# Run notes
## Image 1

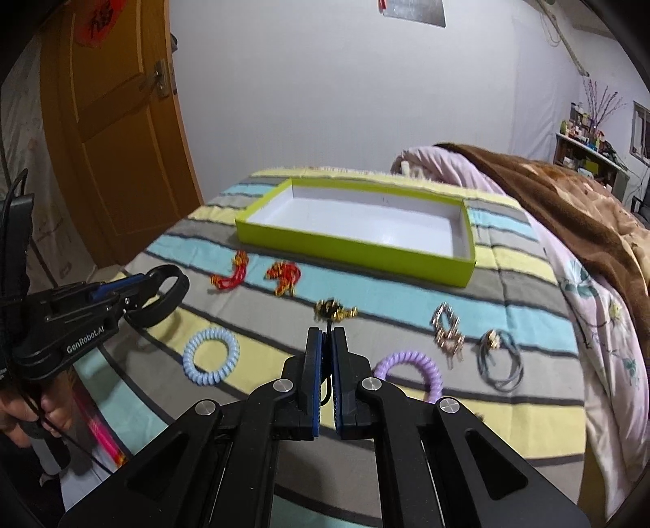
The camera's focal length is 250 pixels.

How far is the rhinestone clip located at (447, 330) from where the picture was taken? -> 19.0 centimeters
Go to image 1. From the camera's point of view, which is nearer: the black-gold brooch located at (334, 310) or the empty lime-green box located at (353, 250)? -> the black-gold brooch
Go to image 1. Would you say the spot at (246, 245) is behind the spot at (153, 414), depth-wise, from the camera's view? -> yes
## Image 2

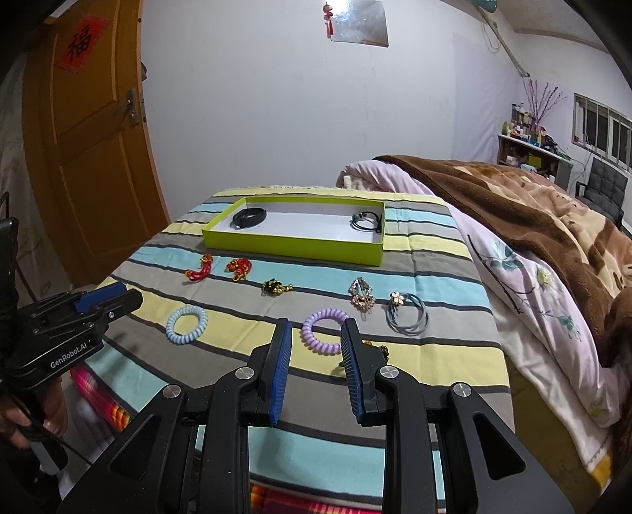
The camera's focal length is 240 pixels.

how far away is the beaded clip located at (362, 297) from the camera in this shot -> 26.5 centimeters
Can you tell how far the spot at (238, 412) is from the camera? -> 6.0 centimeters
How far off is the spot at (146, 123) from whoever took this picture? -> 75.6 centimeters
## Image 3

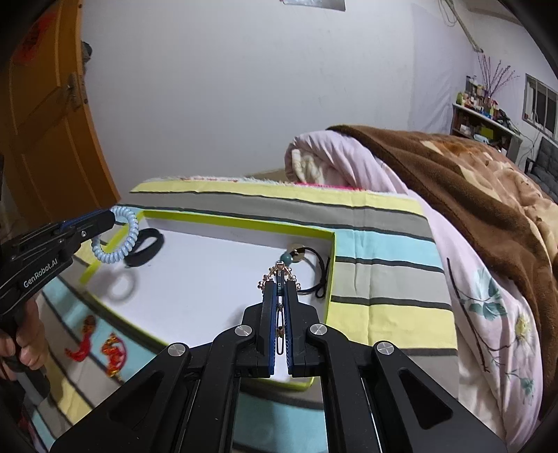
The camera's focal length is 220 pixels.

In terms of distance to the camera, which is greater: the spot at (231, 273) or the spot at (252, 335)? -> the spot at (231, 273)
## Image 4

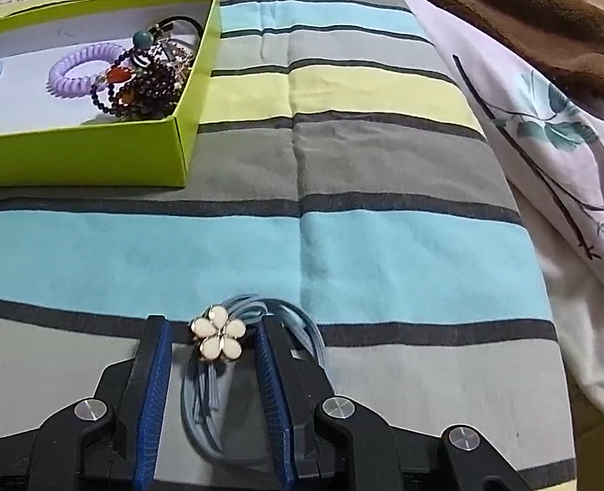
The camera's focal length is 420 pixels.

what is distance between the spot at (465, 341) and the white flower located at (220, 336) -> 7.9 centimeters
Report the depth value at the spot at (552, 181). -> 28.1 centimeters
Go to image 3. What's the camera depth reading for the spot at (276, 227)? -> 23.3 centimeters
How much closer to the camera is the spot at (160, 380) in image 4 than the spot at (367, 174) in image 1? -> 38.0 centimeters
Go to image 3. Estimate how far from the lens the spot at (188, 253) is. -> 24.6 centimeters
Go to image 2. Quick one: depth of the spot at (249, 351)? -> 21.5 centimeters
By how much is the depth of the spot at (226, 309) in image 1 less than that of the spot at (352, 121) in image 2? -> 106.5 centimeters
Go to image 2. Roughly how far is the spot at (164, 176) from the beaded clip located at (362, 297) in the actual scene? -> 144.5 centimeters
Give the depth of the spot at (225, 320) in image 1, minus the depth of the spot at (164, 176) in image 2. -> -97.4 centimeters
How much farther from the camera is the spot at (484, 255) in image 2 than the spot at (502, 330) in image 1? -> 22.2 centimeters
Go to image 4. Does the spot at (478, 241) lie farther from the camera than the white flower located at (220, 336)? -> yes
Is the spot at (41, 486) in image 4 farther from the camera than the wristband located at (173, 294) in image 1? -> no
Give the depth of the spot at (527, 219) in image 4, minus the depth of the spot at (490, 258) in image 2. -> -7.2 centimeters
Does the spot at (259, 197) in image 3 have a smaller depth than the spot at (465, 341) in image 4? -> no
